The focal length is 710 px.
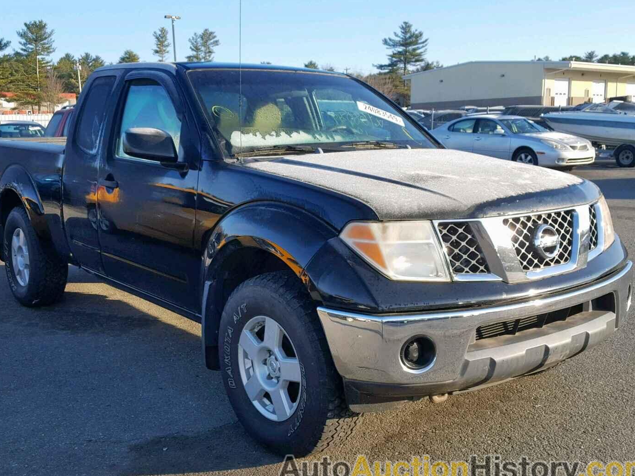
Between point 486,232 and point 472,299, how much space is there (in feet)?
0.96

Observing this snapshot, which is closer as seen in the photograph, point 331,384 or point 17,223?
point 331,384

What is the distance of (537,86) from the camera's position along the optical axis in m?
52.9

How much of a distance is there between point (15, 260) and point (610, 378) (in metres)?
4.63

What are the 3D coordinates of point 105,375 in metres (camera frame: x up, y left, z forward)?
(-0.86, 1.32, 4.42)

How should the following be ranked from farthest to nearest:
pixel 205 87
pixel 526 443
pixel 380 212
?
1. pixel 205 87
2. pixel 526 443
3. pixel 380 212

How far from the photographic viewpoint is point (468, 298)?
285 cm

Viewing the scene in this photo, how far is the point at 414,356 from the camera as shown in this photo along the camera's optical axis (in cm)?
286

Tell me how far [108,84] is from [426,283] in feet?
9.67

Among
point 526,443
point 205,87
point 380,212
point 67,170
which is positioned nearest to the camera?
point 380,212

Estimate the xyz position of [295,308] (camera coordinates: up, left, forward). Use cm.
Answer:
(-30, 9, 300)

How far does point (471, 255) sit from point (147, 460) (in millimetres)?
1760

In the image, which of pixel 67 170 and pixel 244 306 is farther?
pixel 67 170

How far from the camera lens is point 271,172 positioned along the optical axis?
3450 millimetres

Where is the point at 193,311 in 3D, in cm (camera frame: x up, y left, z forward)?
(-41, 69, 396)

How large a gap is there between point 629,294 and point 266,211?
185 cm

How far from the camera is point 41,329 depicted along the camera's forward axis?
17.7ft

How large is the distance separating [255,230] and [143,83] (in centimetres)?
172

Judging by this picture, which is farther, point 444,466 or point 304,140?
point 304,140

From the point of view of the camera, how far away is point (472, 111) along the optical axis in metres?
36.6

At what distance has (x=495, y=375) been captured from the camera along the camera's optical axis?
9.63 ft

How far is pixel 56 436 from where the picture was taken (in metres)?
3.58

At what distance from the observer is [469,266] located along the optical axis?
2.93m
